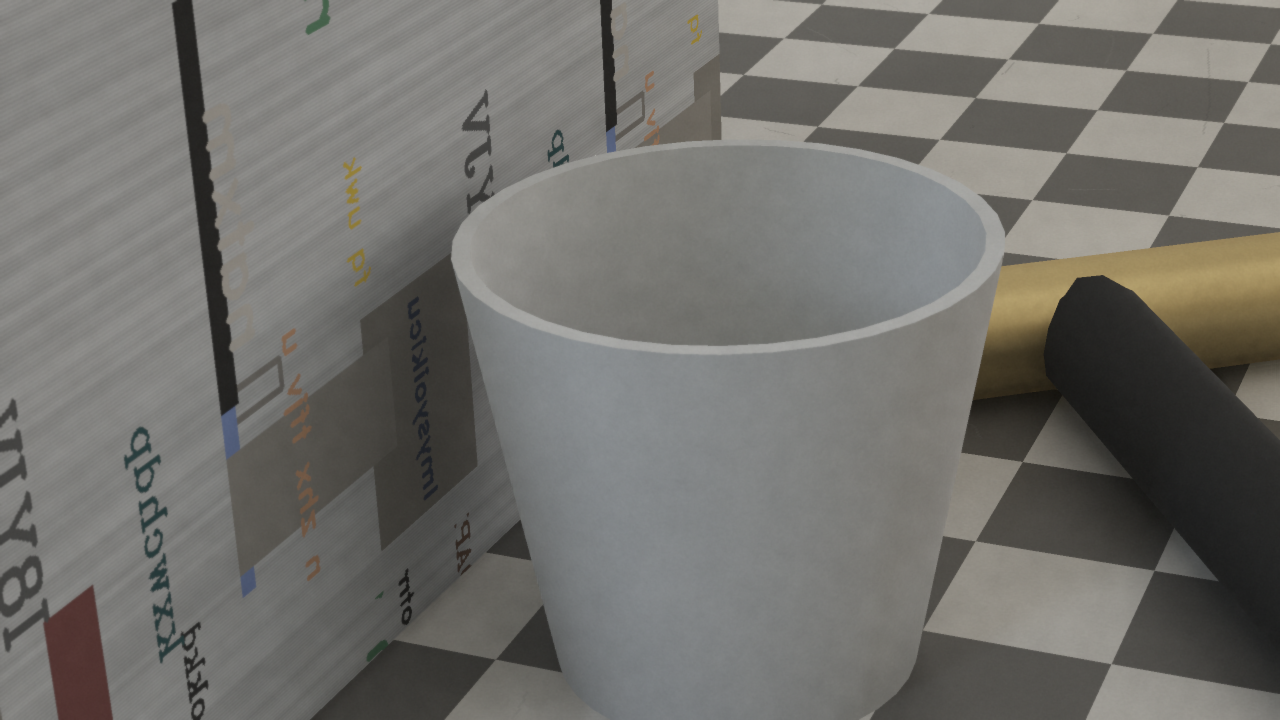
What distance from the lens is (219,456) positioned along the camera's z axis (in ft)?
1.29

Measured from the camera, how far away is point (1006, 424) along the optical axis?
52.1 centimetres

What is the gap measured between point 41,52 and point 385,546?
0.13 meters

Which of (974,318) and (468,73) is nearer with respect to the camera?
(974,318)

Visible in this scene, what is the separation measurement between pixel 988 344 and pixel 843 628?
0.394 ft

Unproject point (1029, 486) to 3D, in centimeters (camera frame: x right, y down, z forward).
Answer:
(7.5, 2.4, 49.7)

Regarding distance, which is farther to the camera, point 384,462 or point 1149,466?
point 1149,466

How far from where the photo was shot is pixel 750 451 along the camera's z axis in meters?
0.39

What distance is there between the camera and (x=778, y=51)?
2.419ft

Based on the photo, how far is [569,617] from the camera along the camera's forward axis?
0.42 m

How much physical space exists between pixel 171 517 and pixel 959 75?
0.38 meters

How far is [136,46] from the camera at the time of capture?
35.9cm

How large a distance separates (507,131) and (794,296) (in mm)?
59

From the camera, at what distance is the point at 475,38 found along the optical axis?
1.462 feet

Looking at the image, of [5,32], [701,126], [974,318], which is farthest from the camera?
[701,126]

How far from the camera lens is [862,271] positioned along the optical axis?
0.45 meters

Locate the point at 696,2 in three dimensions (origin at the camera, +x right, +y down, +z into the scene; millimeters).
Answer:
(12, -73, 527)

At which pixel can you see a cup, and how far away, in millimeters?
[734,458], 386 millimeters
